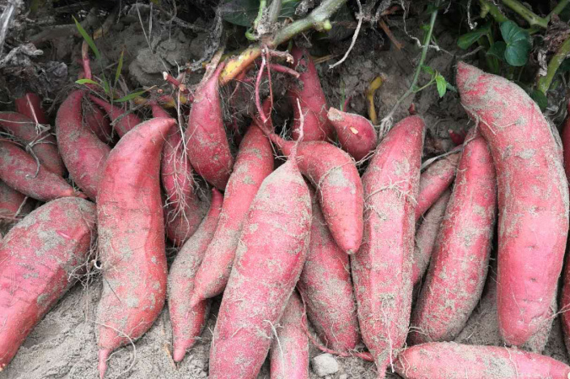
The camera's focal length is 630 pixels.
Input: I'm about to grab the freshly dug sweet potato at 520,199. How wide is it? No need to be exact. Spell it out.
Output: five centimetres
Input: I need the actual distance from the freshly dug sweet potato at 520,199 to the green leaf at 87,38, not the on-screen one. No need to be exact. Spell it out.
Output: thirty-seven centimetres
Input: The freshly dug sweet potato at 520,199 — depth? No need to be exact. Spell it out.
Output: forty-nine centimetres
